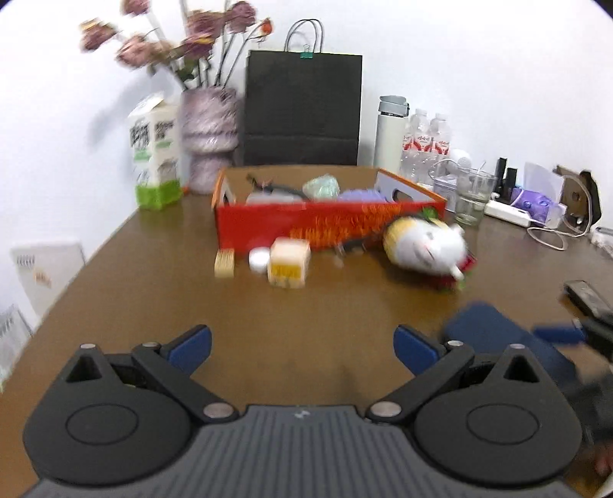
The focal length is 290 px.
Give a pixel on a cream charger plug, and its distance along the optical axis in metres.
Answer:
(289,262), 0.288 metres

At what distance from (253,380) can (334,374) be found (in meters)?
0.060

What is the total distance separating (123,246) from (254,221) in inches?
8.63

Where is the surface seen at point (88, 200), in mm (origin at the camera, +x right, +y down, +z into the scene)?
(-632, -163, 657)

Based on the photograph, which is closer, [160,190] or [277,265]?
[277,265]

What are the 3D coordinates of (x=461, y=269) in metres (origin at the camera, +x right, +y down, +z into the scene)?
(0.173, 0.014, 0.280)

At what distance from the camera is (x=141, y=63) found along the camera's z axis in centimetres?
36.6

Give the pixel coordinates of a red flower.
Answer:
[266,27]

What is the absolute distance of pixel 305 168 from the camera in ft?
1.737

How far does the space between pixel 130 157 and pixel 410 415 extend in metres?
0.809

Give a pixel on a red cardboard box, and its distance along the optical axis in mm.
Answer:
(325, 223), 344 mm

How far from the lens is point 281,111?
548mm

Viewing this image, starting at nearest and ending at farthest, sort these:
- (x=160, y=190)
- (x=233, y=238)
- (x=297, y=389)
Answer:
1. (x=297, y=389)
2. (x=233, y=238)
3. (x=160, y=190)

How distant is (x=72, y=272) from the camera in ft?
2.426

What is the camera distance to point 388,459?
0.043 metres

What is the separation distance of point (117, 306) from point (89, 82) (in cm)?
69.9

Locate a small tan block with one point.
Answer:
(225, 262)

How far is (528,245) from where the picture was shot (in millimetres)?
437

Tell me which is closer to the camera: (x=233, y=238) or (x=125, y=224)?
(x=233, y=238)

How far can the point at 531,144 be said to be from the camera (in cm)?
74.2

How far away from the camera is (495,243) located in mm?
431
